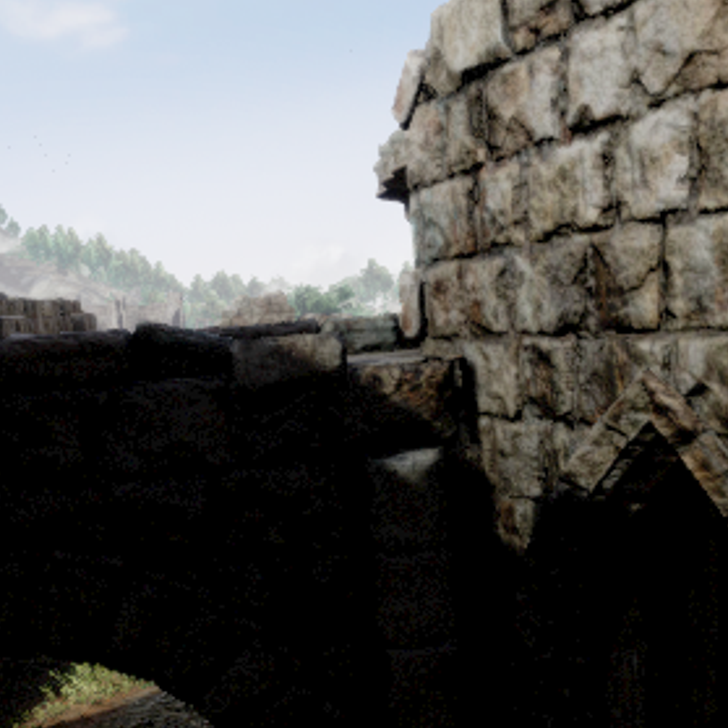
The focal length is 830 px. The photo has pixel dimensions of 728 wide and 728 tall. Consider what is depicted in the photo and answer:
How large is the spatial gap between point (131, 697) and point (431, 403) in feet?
35.1

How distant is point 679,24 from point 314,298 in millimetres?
65779

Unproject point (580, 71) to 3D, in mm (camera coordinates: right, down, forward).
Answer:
(910, -1188, 3623)

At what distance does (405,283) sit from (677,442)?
7.04ft

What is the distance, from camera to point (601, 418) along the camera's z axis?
3522mm

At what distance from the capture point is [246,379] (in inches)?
171

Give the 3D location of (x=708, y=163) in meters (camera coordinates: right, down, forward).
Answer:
(1.24, -0.70, 3.05)

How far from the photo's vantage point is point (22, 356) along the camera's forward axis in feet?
13.8

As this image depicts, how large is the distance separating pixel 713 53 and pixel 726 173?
0.41 m

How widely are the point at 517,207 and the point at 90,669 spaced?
12.0 meters

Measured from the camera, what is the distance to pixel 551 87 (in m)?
3.79

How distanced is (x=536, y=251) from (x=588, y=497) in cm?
117

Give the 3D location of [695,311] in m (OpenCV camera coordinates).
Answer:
(1.25, -0.18, 3.12)

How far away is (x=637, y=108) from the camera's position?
11.0 feet

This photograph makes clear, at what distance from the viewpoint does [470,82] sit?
14.3ft

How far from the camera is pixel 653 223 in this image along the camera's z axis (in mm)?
3295

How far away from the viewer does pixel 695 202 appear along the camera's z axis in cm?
311

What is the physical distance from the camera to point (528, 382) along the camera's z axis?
4085 millimetres
